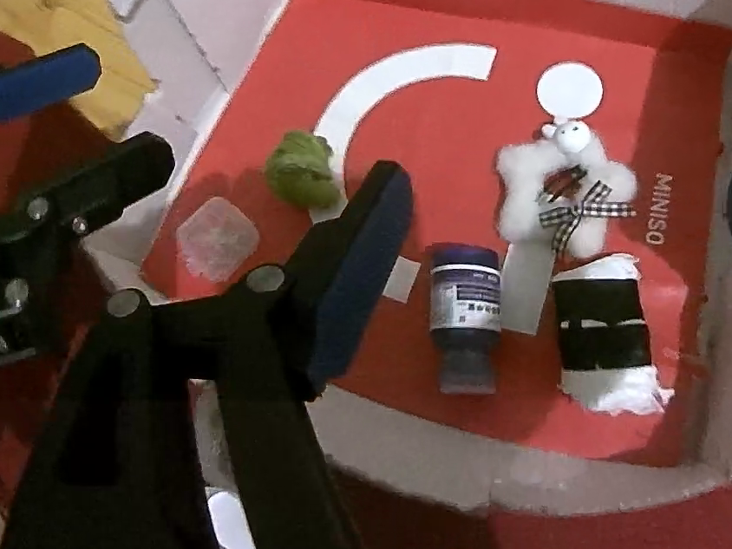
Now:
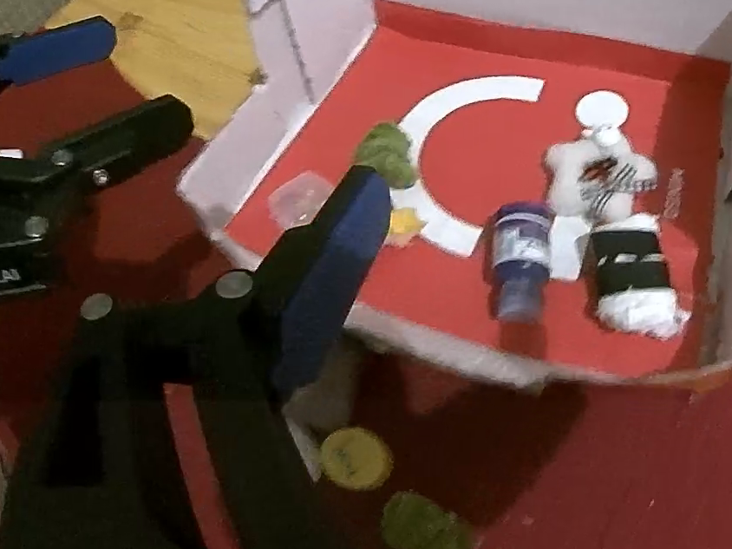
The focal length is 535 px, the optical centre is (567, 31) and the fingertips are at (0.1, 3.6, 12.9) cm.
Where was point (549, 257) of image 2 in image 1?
[499, 311]
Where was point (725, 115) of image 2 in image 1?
[726, 94]
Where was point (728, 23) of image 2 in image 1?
out of view
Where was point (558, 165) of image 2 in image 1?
[511, 176]
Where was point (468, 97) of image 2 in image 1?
[405, 76]
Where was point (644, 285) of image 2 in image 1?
[618, 364]
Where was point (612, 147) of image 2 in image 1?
[581, 154]
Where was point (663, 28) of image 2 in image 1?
out of view
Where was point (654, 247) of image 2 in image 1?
[632, 303]
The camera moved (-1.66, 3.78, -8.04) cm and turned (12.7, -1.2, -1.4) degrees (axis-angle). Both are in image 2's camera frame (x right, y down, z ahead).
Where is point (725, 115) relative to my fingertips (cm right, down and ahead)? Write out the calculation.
Same point in image 1: (726, 94)
Lens distortion: small
Without the rotation = (726, 94) rotated by (-12.7, 1.2, 1.4) degrees = (744, 225)
Parallax in y = 225 - 115 = 110 px
Pixels from centre = 225 - 31 = 194 px
Depth = (focal length · move down - pixels from centre · move ahead) / parallax = (535 · 3.78 - 194 · (-8.04)) / 110 = (2022.3 - (-1559.76)) / 110 = 3582.06 / 110 = 32.6 cm
Right of the camera ≈ 10.0 cm
Down from the camera ≈ 5.3 cm
Offset = (right, down, depth) - fingertips = (10.0, 5.3, 32.6) - (0.1, 3.6, 12.9) = (9.9, 1.7, 19.7) cm
Between the fingers? no
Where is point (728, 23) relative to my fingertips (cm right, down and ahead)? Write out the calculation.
Same point in image 1: out of view, so can't triangulate
Estimated depth ≈ 33.3 cm
Right of the camera ≈ 10.3 cm
Down from the camera ≈ -0.5 cm
Offset = (right, down, depth) - fingertips = (10.3, -0.5, 33.3) - (0.1, 3.6, 12.9) = (10.2, -4.1, 20.4) cm
Between the fingers? no
